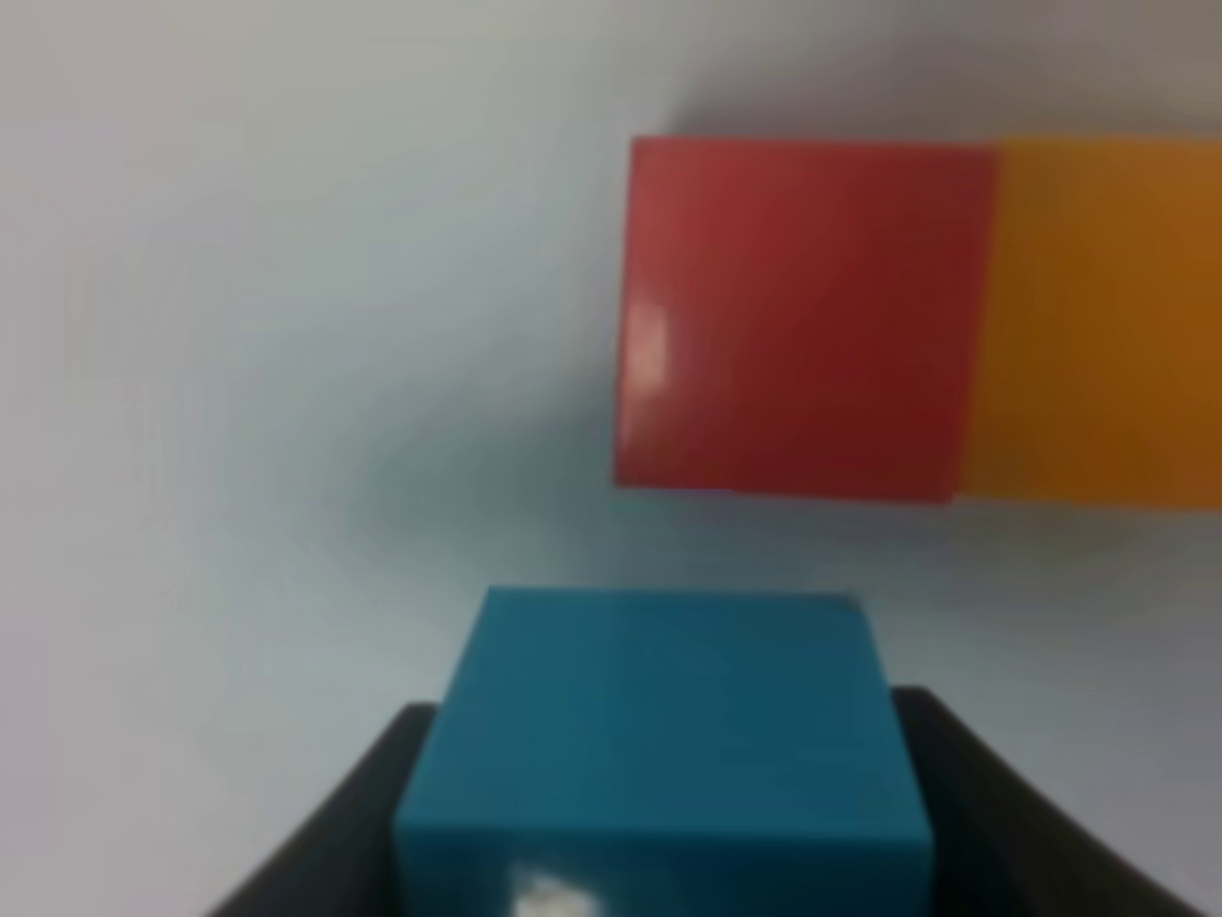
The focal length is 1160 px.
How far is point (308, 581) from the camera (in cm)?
18.9
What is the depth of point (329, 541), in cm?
18.7
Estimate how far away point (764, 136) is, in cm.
16.9
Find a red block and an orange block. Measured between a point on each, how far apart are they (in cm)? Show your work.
Red block: at (804, 277), depth ≈ 13.0 cm
Orange block: at (1096, 409), depth ≈ 13.2 cm
Offset across the image ≈ 3.6 cm
Depth offset = 13.2 − 13.0 = 0.2 cm
Distance = √(offset across the image² + depth offset²) = √(3.6² + 0.2²) = 3.6 cm
